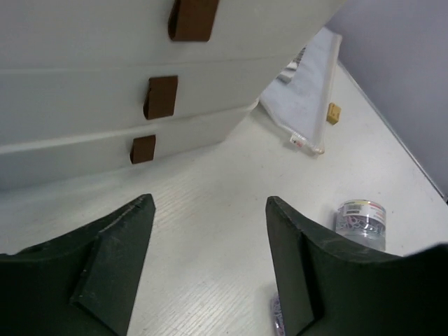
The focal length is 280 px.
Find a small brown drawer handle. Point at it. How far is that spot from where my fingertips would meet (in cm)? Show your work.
Where the fingertips would meet: pixel (208, 201), depth ≈ 14.9 cm
Small brown drawer handle: pixel (192, 17), depth ≈ 13.4 cm
Ahead = object depth - fingertip depth = 13.4 - 14.9 = -1.5 cm
Right of the fingertips ≈ -0.8 cm
Down from the fingertips ≈ -9.2 cm
Straight-line distance = sqrt(ahead^2 + right^2 + down^2) = sqrt((-1.5)^2 + (-0.8)^2 + (-9.2)^2) = 9.4 cm
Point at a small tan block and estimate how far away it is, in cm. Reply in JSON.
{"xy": [333, 113], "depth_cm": 45.9}
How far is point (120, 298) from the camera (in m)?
0.102
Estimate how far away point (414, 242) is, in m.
0.441
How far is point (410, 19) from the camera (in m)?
0.488
